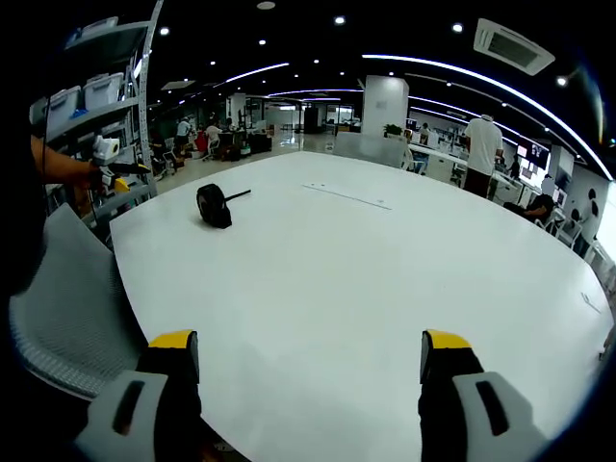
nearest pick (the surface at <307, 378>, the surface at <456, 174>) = surface at <307, 378>
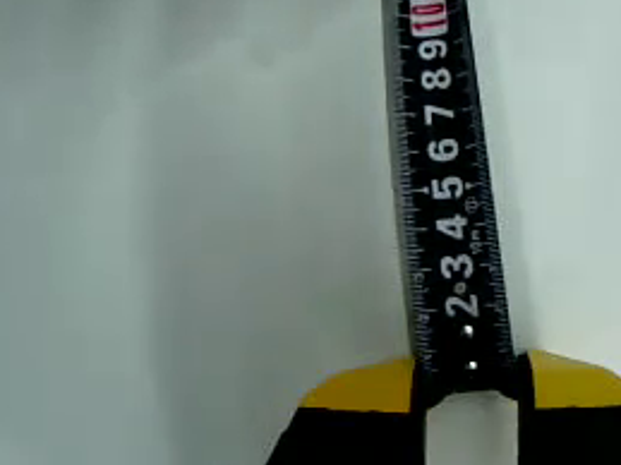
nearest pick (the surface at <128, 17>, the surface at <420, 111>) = surface at <420, 111>
